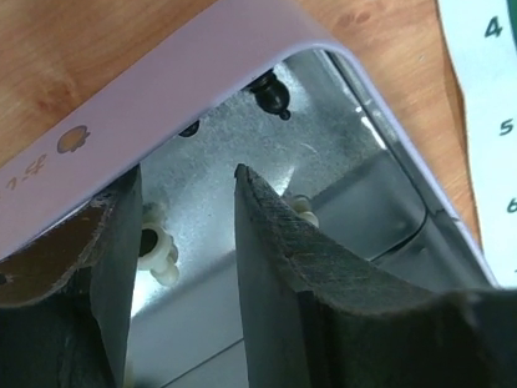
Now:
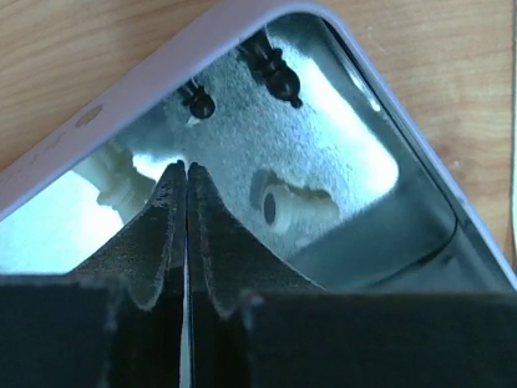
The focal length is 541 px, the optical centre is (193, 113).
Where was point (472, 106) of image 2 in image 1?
out of view
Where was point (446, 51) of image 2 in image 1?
out of view
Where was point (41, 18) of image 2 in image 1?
out of view
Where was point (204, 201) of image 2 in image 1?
on the gripper
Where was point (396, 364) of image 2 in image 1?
on the gripper
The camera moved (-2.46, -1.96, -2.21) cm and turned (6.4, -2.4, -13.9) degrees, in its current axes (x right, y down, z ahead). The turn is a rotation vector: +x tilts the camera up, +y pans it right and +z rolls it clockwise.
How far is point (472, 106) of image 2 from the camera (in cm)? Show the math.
Match in image 1: out of view, so can't triangulate
Estimated depth: about 17.2 cm
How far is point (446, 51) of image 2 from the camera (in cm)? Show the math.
Match in image 1: out of view, so can't triangulate
Estimated depth: about 16.5 cm
